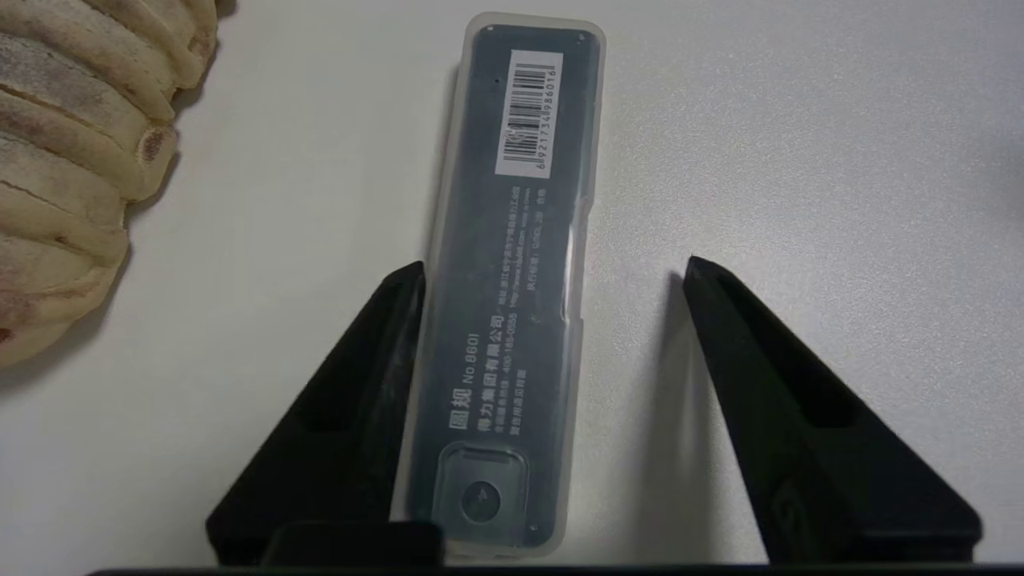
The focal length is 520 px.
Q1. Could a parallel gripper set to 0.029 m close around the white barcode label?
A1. yes

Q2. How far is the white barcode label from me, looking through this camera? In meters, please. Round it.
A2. 0.12 m

